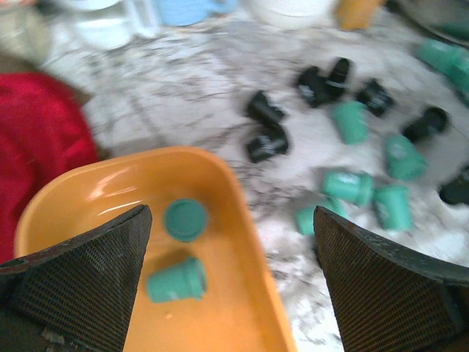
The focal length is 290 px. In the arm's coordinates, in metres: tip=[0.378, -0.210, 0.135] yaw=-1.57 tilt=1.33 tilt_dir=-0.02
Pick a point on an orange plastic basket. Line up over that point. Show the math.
Orange plastic basket: at (239, 317)
Going straight down, the gripper lands at: (217, 256)
Gap right in the image: about 0.021 m
Gap up in the image: about -0.051 m
Image right, in the arm's axes = (cos(yaw), sin(yaw)) = (cos(-1.57), sin(-1.57)) = (0.001, -1.000)
Image up, in the arm's axes = (-sin(yaw), cos(yaw)) = (1.000, 0.001)
Move = gap right * image right + gap up * image up = 0.021 * (0.001, -1.000) + (-0.051) * (1.000, 0.001) = (-0.051, -0.021) m
Goal = tip + move = (0.378, -0.210) + (-0.051, -0.021) = (0.327, -0.231) m
Distance to move = sqrt((-0.051)^2 + (-0.021)^2) = 0.055 m
Lined up to begin with (within 0.02 m)? 0.055 >= 0.02, so no
